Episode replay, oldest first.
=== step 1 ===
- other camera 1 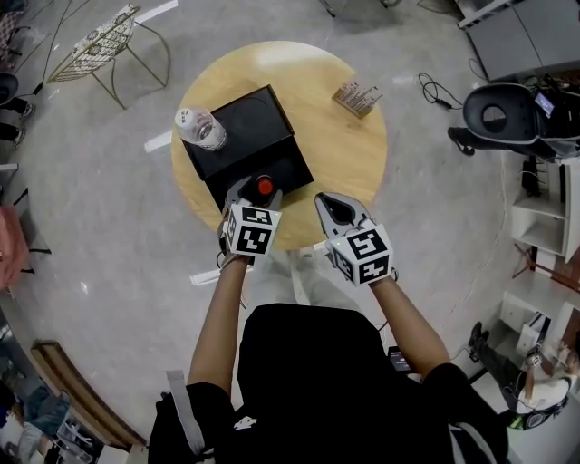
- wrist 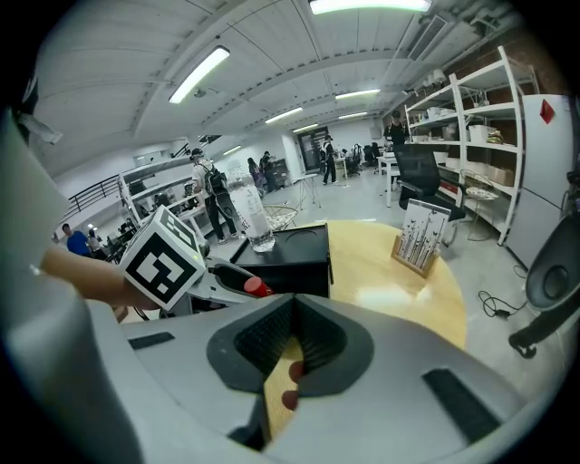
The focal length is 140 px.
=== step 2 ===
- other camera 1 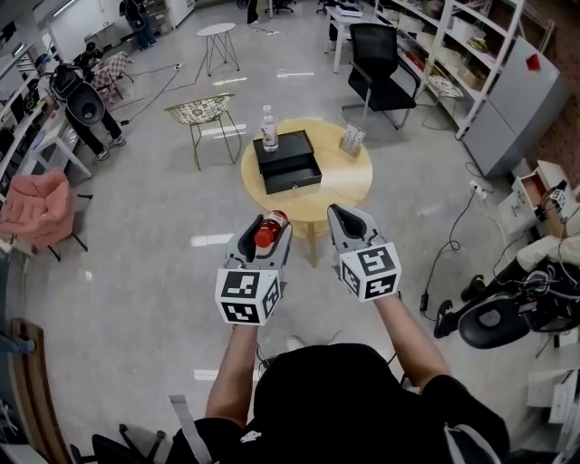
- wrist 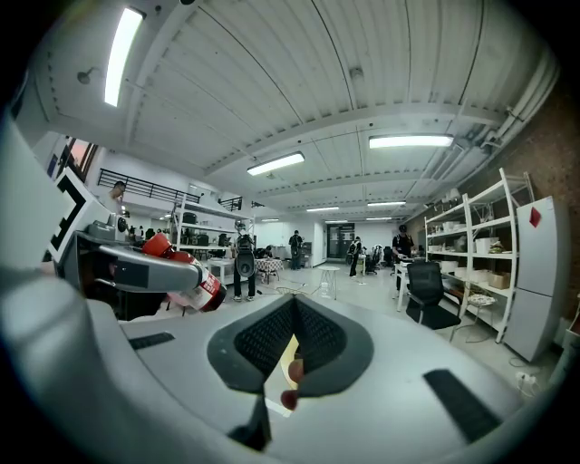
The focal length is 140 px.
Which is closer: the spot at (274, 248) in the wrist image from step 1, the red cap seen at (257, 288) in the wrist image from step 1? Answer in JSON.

{"result": "red cap seen at (257, 288) in the wrist image from step 1"}

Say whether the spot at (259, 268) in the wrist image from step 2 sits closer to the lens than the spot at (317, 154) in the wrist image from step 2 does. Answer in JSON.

{"result": false}

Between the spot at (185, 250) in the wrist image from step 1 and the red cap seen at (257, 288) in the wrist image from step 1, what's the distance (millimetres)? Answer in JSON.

{"result_mm": 128}

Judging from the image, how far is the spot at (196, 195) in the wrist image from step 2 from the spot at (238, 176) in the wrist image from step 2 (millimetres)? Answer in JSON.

{"result_mm": 6534}

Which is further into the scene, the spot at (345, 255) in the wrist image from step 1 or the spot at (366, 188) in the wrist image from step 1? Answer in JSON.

{"result": "spot at (366, 188) in the wrist image from step 1"}

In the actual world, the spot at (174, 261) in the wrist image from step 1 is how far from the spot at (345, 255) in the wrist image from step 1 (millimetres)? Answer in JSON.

{"result_mm": 368}

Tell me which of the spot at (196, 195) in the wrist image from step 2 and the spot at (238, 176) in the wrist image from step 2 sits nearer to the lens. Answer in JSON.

{"result": "spot at (238, 176) in the wrist image from step 2"}

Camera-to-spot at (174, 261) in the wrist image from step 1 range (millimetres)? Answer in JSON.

{"result_mm": 95}

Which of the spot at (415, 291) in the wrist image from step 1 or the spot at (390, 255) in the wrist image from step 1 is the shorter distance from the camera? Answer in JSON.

{"result": "spot at (415, 291) in the wrist image from step 1"}

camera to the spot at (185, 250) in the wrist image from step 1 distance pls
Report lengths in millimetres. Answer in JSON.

{"result_mm": 103}

